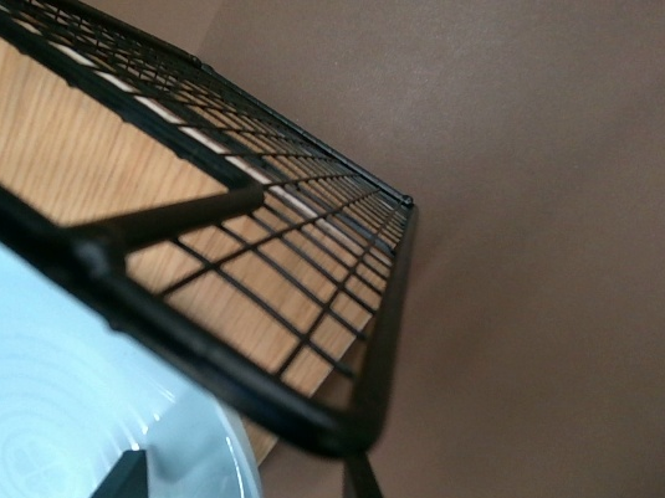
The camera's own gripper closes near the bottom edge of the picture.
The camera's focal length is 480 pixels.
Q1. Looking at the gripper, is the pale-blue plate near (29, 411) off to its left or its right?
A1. left

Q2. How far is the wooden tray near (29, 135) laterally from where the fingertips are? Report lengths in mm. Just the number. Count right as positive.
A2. -64

